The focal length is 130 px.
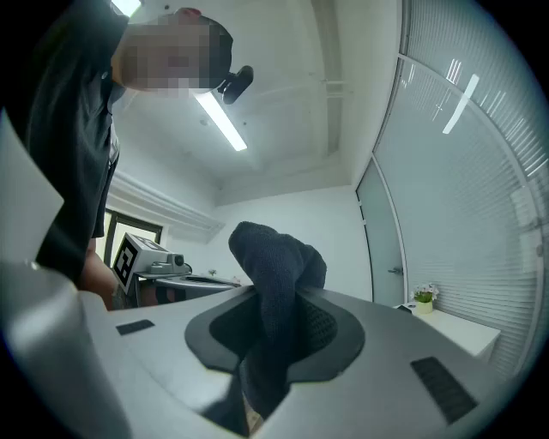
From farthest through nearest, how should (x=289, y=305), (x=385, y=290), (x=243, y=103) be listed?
(x=243, y=103) → (x=385, y=290) → (x=289, y=305)

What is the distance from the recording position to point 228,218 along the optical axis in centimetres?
283.8

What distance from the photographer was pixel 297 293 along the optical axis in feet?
0.278

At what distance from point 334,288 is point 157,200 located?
3018 mm

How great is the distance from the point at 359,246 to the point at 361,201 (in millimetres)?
727

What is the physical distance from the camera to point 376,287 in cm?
142.8

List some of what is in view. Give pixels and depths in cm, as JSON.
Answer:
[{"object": "cloth", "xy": [273, 291], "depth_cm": 8.0}]

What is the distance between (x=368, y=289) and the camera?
61.20 inches

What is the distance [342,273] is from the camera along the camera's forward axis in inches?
69.43

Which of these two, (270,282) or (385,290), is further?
(385,290)

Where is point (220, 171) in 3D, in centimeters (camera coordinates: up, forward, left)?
(119.2, 292.2, 135.6)

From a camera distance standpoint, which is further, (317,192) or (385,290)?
(317,192)

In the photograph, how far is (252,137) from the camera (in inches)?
88.01

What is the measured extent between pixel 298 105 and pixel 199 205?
274.4 cm

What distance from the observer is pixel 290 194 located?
8.141 feet

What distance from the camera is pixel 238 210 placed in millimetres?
2815

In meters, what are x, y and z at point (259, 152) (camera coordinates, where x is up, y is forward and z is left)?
(1.455, 2.594, 0.343)

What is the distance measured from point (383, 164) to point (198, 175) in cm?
329.5
